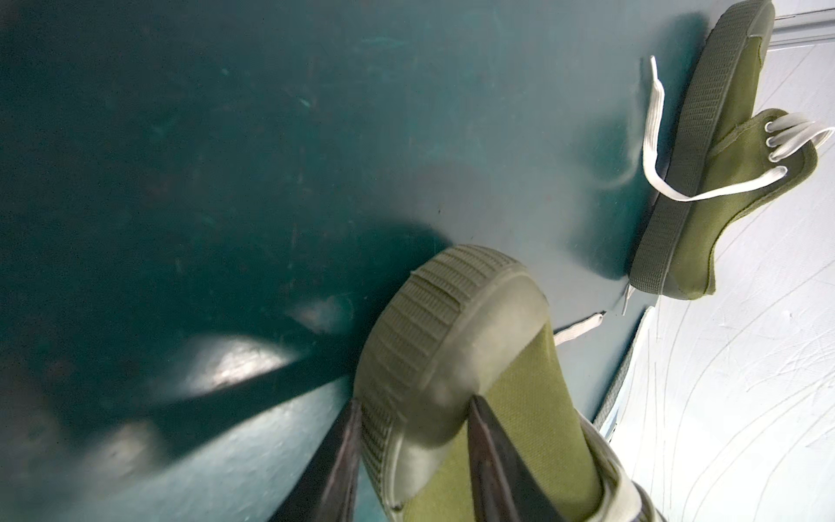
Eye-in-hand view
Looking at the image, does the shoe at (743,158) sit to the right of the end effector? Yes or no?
yes

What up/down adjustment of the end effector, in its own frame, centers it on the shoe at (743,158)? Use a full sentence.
The up/down offset of the shoe at (743,158) from the tool axis, in the gripper's own frame, is 0.045 m up.

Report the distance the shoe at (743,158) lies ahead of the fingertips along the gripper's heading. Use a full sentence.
To be level with the shoe at (743,158), the gripper must still advance 0.181 m.

